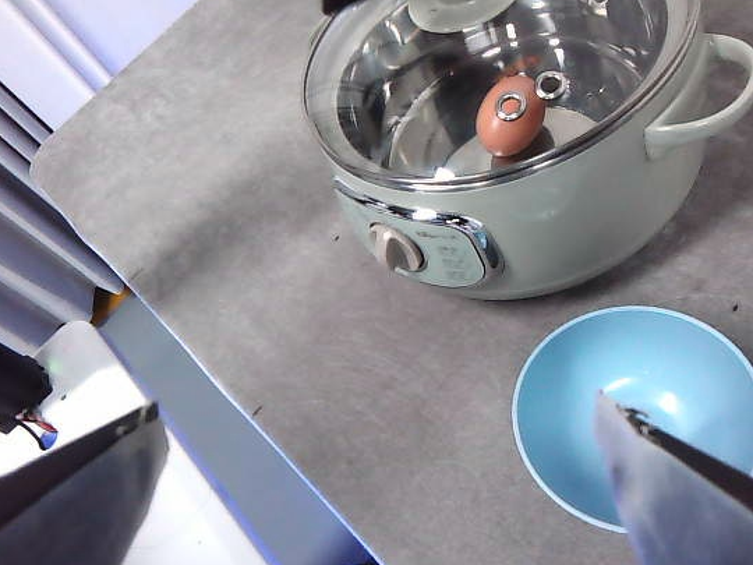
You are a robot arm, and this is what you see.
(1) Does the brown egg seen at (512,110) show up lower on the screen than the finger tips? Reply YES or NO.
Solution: NO
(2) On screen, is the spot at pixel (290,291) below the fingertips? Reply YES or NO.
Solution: NO
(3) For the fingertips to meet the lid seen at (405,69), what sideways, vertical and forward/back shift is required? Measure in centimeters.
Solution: 1.5 centimetres right, 6.2 centimetres up, 38.0 centimetres forward
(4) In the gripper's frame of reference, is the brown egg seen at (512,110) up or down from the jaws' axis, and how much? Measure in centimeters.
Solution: 3.8 centimetres up
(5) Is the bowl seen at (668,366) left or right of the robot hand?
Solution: right
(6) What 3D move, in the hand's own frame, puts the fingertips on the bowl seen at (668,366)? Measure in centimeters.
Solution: 15.9 centimetres right, 9.1 centimetres down, 20.0 centimetres forward
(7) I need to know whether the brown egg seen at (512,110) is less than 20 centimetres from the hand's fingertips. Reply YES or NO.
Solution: NO
